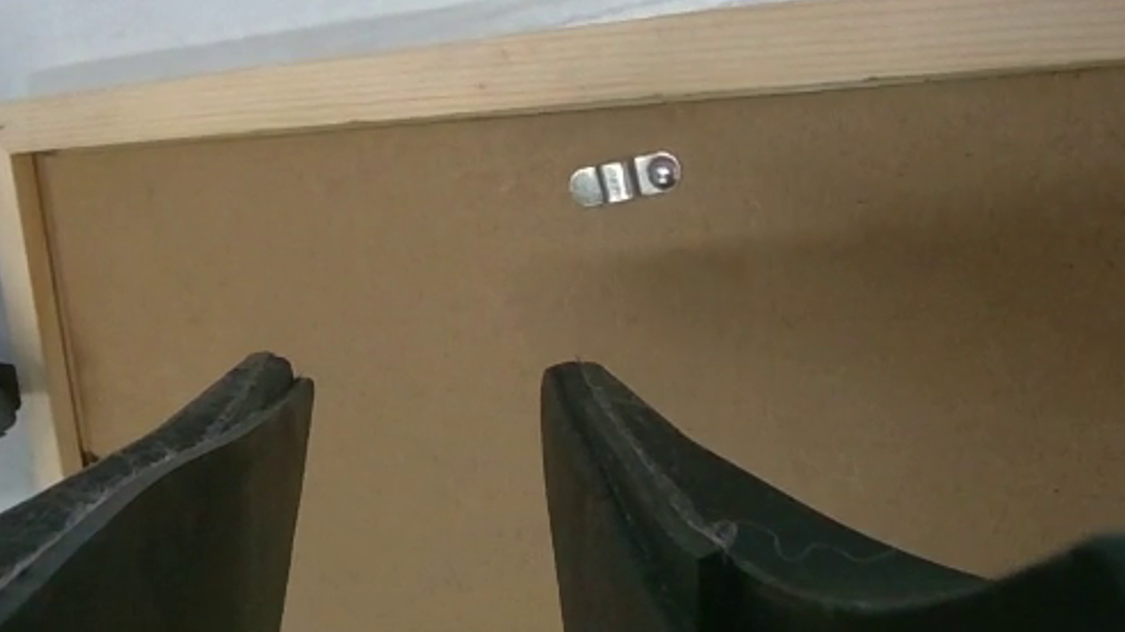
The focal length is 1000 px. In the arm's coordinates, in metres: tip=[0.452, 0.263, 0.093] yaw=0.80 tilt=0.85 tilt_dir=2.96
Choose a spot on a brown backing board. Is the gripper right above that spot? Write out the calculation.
Brown backing board: at (1016, 305)
Where the gripper would land: (601, 284)
Gap right in the picture ≈ 0.075 m
Gap up in the picture ≈ 0.006 m (measured parallel to the ground, though from here the point appears below the landing spot)
Picture right, in the arm's axes = (cos(yaw), sin(yaw)) = (cos(0.80), sin(0.80)) = (0.697, 0.717)
Picture up, in the arm's axes = (-sin(yaw), cos(yaw)) = (-0.717, 0.697)
Move = gap right × picture right + gap up × picture up = 0.075 × (0.697, 0.717) + 0.006 × (-0.717, 0.697) = (0.048, 0.058) m
Target = tip + move = (0.452, 0.263) + (0.048, 0.058) = (0.500, 0.321) m
Distance to move = √(0.048² + 0.058²) = 0.075 m
Lined up (within 0.02 m)? 0.075 ≥ 0.02, so no
